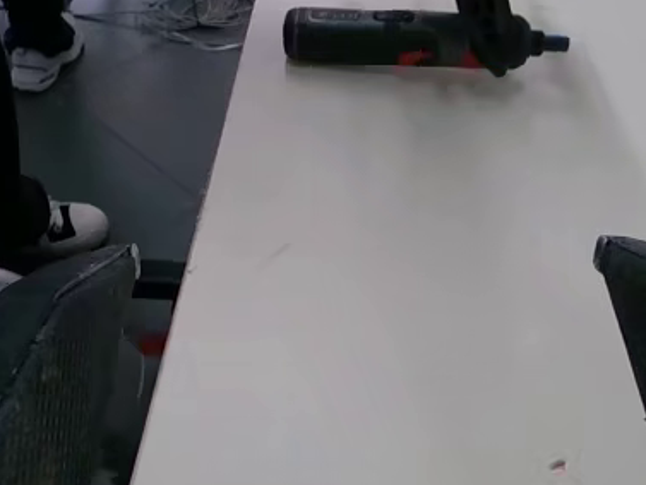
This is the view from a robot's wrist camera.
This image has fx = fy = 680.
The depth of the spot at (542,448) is 26 cm.
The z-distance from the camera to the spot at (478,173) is 36 cm.
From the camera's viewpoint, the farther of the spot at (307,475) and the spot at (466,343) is the spot at (466,343).
